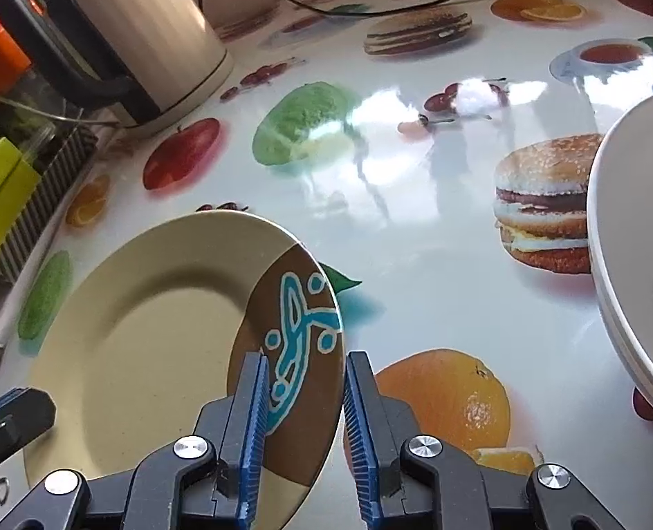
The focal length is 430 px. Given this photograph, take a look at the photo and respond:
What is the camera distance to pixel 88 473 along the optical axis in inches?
5.27

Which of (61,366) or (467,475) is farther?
(61,366)

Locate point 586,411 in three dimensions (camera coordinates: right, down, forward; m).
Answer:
(0.095, 0.053, 0.127)

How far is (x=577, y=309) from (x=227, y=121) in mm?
300

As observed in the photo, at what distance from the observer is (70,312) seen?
16.7 cm

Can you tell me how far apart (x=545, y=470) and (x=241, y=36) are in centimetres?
52.5

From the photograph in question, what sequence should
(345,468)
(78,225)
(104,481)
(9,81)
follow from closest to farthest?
1. (104,481)
2. (345,468)
3. (78,225)
4. (9,81)

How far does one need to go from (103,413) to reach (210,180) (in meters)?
0.197

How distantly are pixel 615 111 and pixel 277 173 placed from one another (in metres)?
0.214

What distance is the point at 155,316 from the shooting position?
15.9cm

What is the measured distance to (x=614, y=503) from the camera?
104mm

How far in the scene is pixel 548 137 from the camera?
19.8 centimetres

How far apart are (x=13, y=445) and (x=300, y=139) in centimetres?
24.5

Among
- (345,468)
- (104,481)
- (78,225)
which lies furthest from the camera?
(78,225)

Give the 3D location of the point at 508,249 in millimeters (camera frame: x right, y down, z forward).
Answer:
(81, -6, 176)

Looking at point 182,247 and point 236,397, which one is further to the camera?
point 182,247

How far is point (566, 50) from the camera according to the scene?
22.8 centimetres

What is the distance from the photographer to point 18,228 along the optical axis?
0.376m

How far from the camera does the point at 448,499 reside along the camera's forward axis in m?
0.063

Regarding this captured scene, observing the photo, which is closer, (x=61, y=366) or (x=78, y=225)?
(x=61, y=366)

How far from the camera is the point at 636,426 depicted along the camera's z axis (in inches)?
4.52

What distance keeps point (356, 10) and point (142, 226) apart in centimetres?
29.6

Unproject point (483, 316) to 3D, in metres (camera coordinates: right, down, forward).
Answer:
(0.064, 0.021, 0.166)
